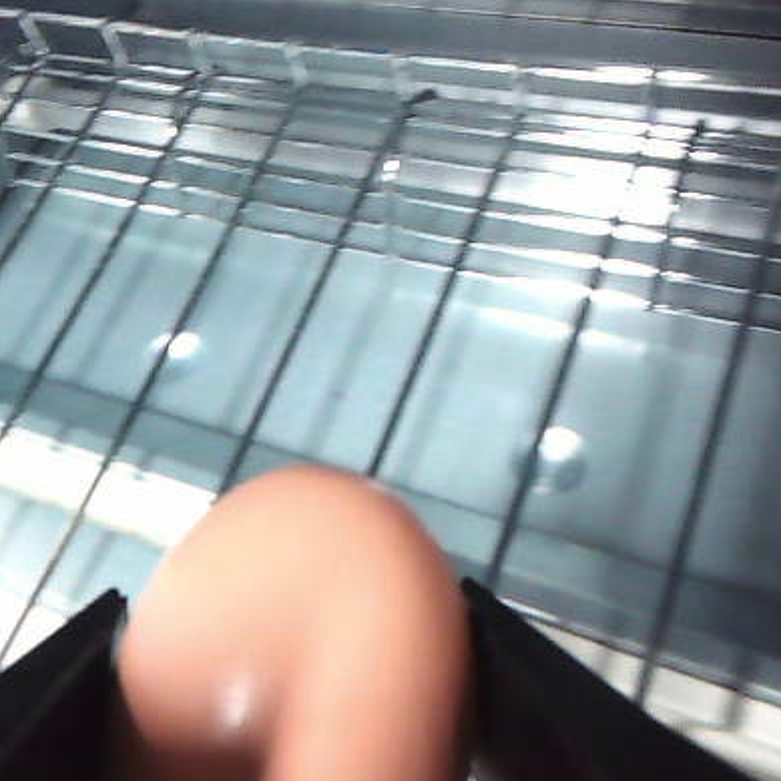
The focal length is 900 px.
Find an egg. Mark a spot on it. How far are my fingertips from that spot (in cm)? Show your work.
Where the fingertips would meet: pixel (294, 613), depth ≈ 12.3 cm
Egg: pixel (296, 665), depth ≈ 8.9 cm
Ahead = object depth - fingertip depth = 8.9 - 12.3 = -3.4 cm
Right of the fingertips ≈ 0.0 cm
Down from the fingertips ≈ -0.3 cm
Distance = √(ahead² + right² + down²) = √((-3.4)² + 0.0² + (-0.3)²) = 3.4 cm
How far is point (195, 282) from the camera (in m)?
0.253
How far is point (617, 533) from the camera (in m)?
0.188
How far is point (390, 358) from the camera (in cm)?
22.3
